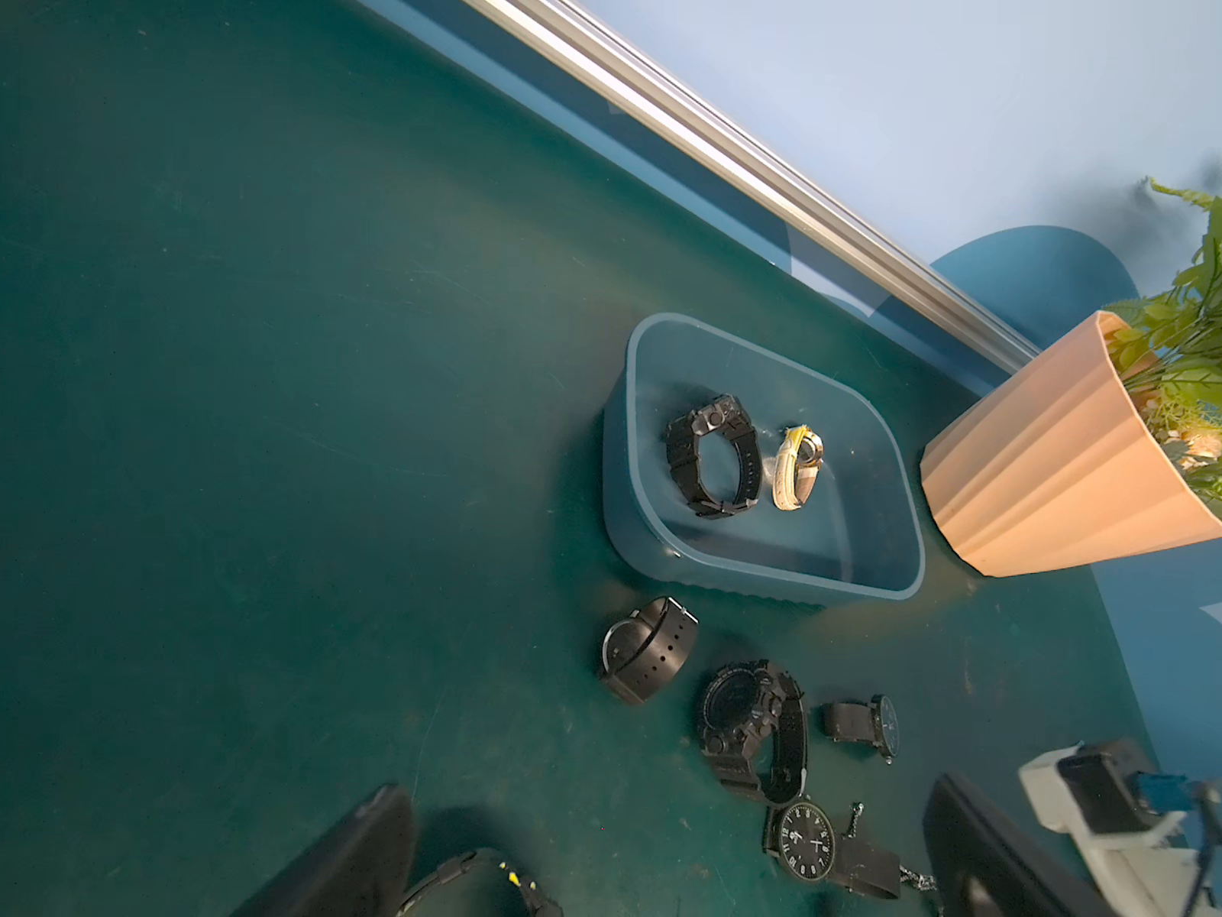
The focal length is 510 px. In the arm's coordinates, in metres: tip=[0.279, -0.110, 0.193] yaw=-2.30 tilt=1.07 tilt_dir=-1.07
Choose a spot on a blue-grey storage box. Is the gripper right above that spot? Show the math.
Blue-grey storage box: pixel (627, 509)
Going straight down, the gripper lands at: (462, 775)
Offset right in the picture ~ 0.052 m
Offset up in the picture ~ 0.116 m
Picture right, in the arm's axes = (cos(yaw), sin(yaw)) = (cos(-2.30), sin(-2.30)) = (-0.666, -0.746)
Picture up, in the arm's axes = (-sin(yaw), cos(yaw)) = (0.746, -0.666)
Move = offset right * picture right + offset up * picture up = 0.052 * (-0.666, -0.746) + 0.116 * (0.746, -0.666) = (0.052, -0.116) m
New position = tip + move = (0.279, -0.110) + (0.052, -0.116) = (0.331, -0.226) m
Length of the move = sqrt(0.052**2 + (-0.116)**2) = 0.127 m
Lined up (within 0.02 m)? 0.127 >= 0.02, so no
